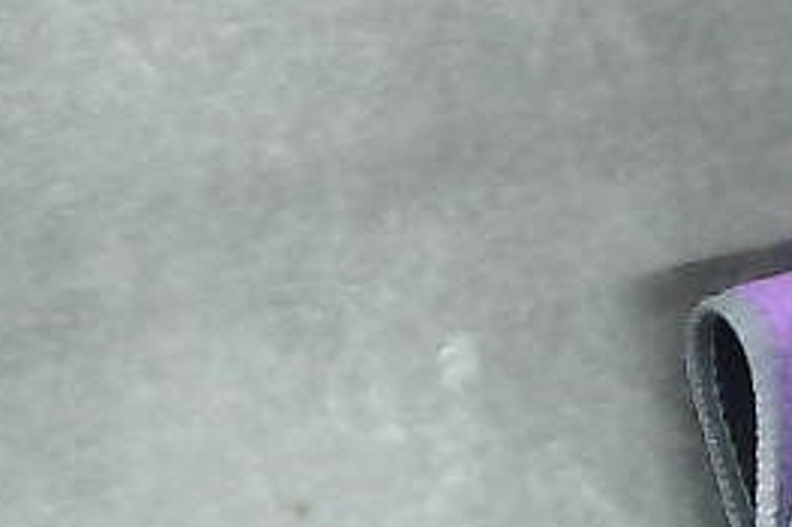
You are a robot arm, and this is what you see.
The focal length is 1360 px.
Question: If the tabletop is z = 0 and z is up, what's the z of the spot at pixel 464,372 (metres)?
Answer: Measured up from the tabletop, the spot at pixel 464,372 is at 0.000 m.

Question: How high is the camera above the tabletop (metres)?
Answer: The camera is 0.263 m above the tabletop.

